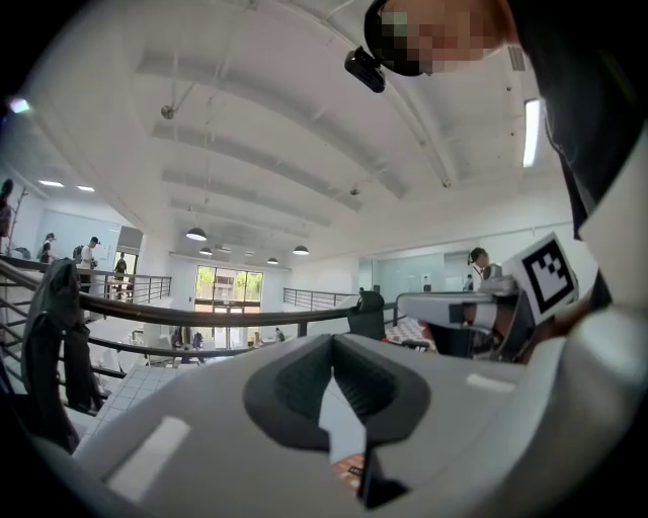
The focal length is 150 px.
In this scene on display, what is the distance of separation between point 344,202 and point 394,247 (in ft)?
6.092

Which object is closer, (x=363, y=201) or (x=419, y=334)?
(x=419, y=334)

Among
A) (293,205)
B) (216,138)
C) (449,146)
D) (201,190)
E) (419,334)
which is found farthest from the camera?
(293,205)

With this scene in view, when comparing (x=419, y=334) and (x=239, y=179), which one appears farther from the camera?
(x=239, y=179)

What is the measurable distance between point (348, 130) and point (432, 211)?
2.432 metres

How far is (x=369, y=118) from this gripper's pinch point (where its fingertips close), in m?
2.876

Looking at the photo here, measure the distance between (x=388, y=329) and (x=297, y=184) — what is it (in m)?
3.602

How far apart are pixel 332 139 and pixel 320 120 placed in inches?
14.07

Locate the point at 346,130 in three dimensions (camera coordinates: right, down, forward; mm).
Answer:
(310, -2152, 2092)

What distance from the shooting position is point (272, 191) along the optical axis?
3819 millimetres

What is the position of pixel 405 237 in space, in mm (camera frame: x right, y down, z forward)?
(1768, -503, 3269)

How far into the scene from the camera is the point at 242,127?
1976 mm

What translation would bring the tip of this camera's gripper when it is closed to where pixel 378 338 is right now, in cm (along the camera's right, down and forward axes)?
(41.3, 61.6, 106.4)

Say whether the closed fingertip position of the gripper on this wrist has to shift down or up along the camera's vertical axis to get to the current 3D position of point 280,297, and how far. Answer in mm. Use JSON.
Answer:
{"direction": "down", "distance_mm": 1554}

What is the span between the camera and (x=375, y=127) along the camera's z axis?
1.978 m

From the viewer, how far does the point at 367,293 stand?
120.8 cm

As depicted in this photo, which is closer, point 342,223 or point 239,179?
point 239,179

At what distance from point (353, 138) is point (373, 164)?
762mm

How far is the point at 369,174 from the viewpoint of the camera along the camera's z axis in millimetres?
3105

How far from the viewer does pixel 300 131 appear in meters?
2.159

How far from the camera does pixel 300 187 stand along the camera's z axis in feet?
12.034

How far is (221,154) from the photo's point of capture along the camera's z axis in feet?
7.464

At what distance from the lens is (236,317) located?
797mm

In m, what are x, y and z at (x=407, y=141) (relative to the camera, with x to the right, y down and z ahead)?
(1.382, -2.062, 2.100)

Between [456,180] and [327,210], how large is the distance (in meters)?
3.565

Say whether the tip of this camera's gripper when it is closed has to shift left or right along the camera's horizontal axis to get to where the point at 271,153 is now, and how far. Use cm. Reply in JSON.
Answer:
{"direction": "left", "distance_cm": 115.6}

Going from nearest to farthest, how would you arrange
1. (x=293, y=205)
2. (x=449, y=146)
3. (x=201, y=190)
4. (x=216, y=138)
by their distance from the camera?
(x=449, y=146)
(x=216, y=138)
(x=201, y=190)
(x=293, y=205)
